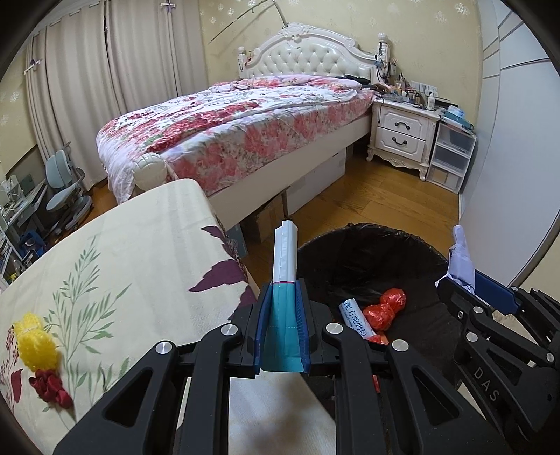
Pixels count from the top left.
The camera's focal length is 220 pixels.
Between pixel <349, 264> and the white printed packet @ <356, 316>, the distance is 9 cm.
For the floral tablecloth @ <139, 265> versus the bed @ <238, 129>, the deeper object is the bed.
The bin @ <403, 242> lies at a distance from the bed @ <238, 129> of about 60 cm.
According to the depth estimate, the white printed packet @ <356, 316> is 28 cm from the camera.
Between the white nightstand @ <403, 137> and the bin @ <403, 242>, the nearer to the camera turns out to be the bin.
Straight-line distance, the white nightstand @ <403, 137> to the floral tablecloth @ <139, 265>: 176 cm.
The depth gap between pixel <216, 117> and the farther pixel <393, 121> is 67 cm.
